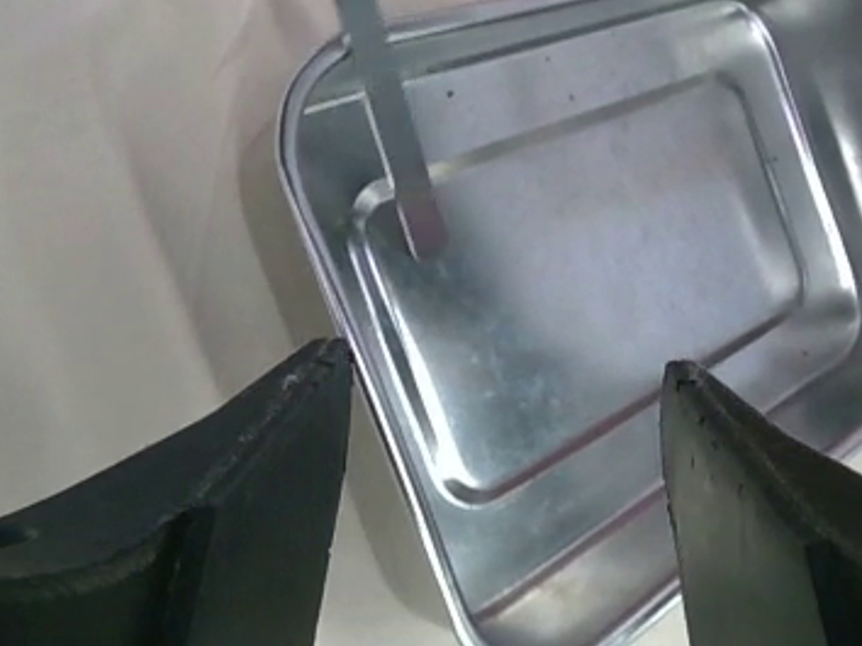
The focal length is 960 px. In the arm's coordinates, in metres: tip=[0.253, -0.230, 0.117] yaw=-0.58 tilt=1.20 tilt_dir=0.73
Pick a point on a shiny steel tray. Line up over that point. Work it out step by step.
Shiny steel tray: at (678, 154)
Going straight down, the gripper lands at: (269, 412)
Gap right in the picture ~ 0.136 m
Gap up in the picture ~ 0.097 m
Picture right, in the arm's axes = (cos(yaw), sin(yaw)) = (cos(-0.58), sin(-0.58)) = (0.836, -0.548)
Picture up, in the arm's axes = (-sin(yaw), cos(yaw)) = (0.548, 0.836)
Move = gap right * picture right + gap up * picture up = 0.136 * (0.836, -0.548) + 0.097 * (0.548, 0.836) = (0.167, 0.007) m
Goal = tip + move = (0.253, -0.230) + (0.167, 0.007) = (0.420, -0.223) m
Length of the move = sqrt(0.167**2 + 0.007**2) = 0.167 m
Lined up before the move (within 0.02 m)? 0.167 >= 0.02, so no
